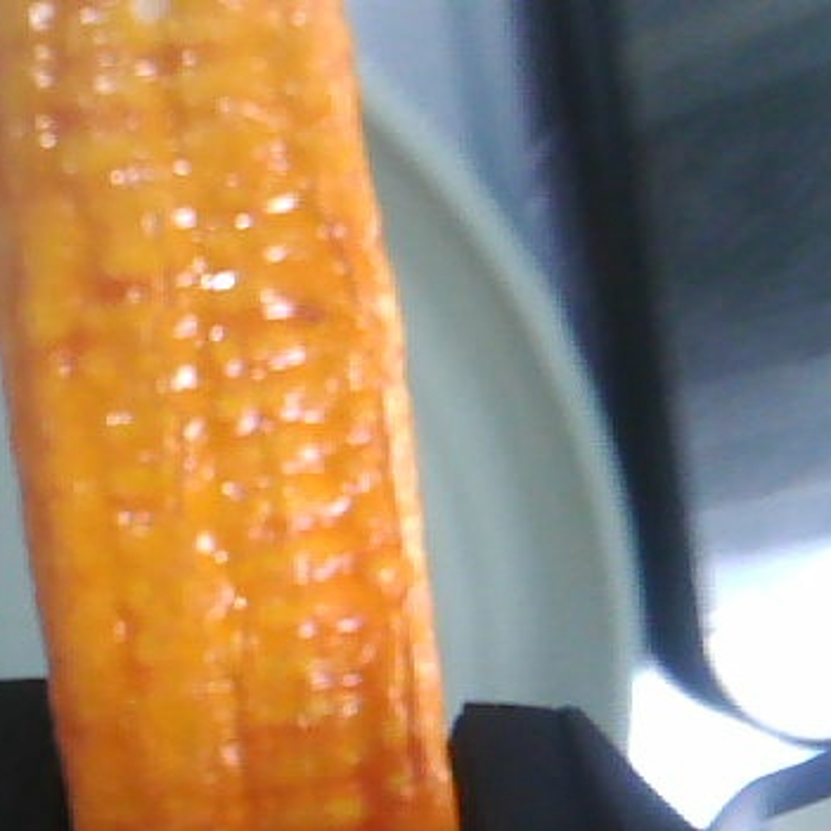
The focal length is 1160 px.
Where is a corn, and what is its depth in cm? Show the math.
Location: (190, 282)
Opposite edges: (37, 577), (420, 526)
Size in the image = √((420 − 37)² + (577 − 526)²) = 386 px
True size ≈ 2.9 cm
Distance = focal length × true size / size in the image = 1160 × 2.9 / 386 = 8.7 cm
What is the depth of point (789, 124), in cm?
15.1
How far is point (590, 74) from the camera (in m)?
0.15
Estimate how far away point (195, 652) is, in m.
0.08
